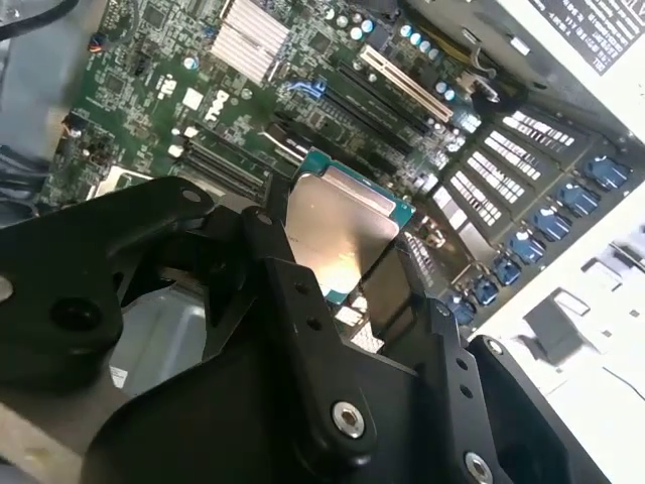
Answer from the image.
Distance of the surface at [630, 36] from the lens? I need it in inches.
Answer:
about 6.6 inches
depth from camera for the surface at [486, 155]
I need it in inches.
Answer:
about 12.4 inches
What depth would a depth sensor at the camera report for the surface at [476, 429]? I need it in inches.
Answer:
about 2.9 inches
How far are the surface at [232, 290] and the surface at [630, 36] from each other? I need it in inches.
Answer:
about 7.6 inches
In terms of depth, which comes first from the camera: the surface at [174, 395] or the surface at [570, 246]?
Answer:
the surface at [174, 395]
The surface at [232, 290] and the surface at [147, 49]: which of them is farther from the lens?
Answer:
the surface at [147, 49]
